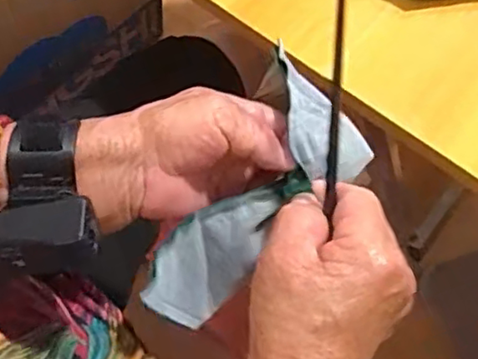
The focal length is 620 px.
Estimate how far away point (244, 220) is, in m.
0.32
